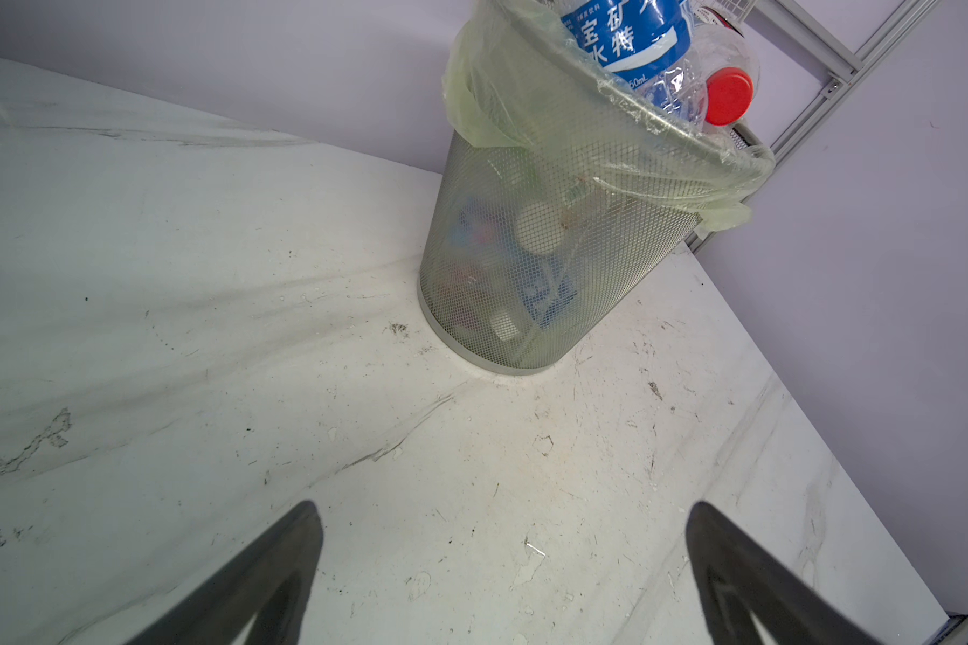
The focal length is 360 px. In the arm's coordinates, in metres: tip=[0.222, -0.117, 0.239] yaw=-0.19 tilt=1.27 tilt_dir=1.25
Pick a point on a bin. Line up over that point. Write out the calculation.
Bin: at (579, 181)
Spot straight below the gripper: (372, 629)
Error right in the picture ≈ 0.046 m
Error up in the picture ≈ 0.198 m
Picture right, in the arm's axes = (cos(yaw), sin(yaw)) = (cos(-0.19), sin(-0.19)) = (0.982, -0.189)
Picture up, in the arm's axes = (-sin(yaw), cos(yaw)) = (0.189, 0.982)
Move = error right × picture right + error up × picture up = 0.046 × (0.982, -0.189) + 0.198 × (0.189, 0.982) = (0.083, 0.186) m
New position = tip + move = (0.222, -0.117) + (0.083, 0.186) = (0.305, 0.069) m
Length of the move = √(0.083² + 0.186²) = 0.204 m
Lined up before moving (within 0.02 m)? 0.204 ≥ 0.02, so no
